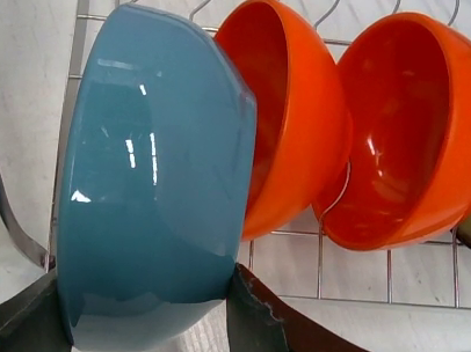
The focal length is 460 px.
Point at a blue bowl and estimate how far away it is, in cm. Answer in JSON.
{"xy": [159, 156], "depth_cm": 10.4}
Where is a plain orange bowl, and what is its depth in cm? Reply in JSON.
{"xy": [295, 90], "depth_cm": 16.0}
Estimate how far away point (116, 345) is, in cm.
12.9
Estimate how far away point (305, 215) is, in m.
0.30
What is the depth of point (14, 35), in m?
0.32
